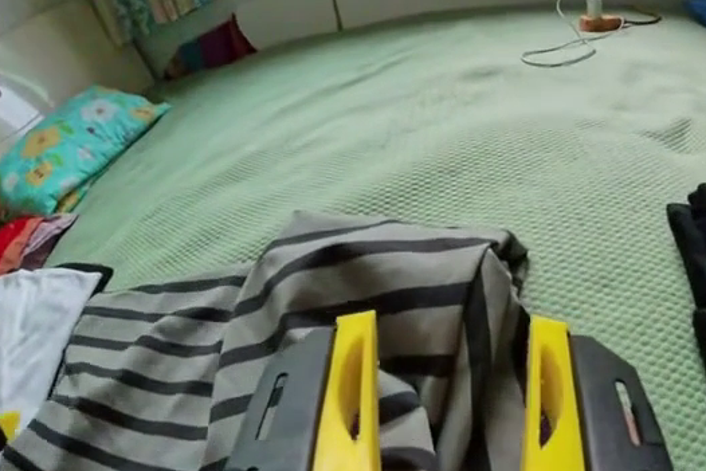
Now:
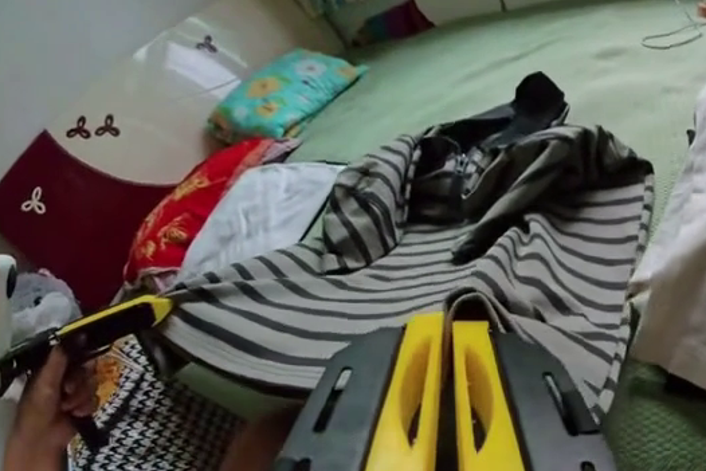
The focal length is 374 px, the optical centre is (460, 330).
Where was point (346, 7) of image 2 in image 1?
[157, 31]
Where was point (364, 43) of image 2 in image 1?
[176, 76]
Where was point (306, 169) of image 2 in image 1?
[49, 283]
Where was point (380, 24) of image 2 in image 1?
[195, 51]
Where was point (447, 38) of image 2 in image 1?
[270, 63]
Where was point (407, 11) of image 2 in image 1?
[227, 34]
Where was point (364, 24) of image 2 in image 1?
[177, 52]
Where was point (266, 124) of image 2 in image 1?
[35, 195]
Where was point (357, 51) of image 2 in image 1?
[166, 86]
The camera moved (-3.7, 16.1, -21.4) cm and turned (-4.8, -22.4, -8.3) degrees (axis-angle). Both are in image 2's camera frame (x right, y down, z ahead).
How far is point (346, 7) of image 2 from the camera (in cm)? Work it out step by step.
In image 1: (157, 31)
Lens distortion: too large to triangulate
Depth: about 119.3 cm
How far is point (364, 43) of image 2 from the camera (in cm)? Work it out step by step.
In image 1: (176, 76)
Lens distortion: too large to triangulate
Depth: about 134.4 cm
